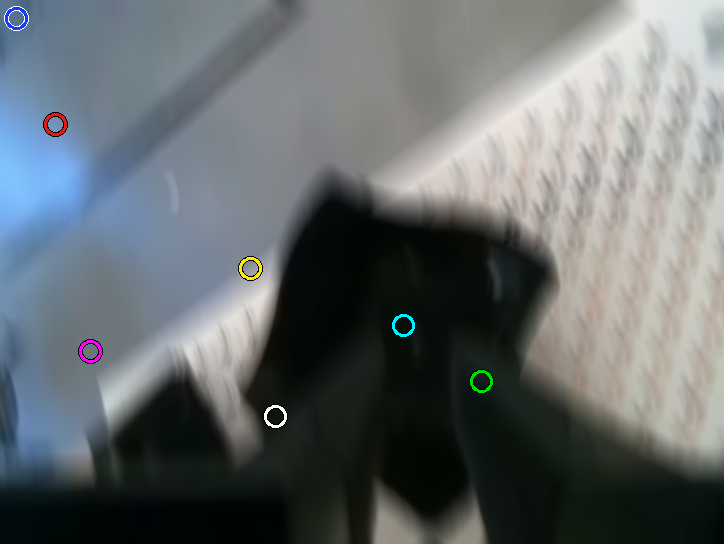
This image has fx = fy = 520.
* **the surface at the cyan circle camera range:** 0.5 feet
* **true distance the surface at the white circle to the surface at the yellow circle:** 4.6 feet
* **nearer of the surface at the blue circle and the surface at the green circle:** The surface at the green circle
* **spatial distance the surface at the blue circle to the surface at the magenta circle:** 5.9 feet
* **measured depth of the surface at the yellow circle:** 5.1 feet
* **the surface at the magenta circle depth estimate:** 6.1 feet
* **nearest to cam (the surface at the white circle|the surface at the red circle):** The surface at the white circle
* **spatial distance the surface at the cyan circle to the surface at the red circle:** 8.3 feet
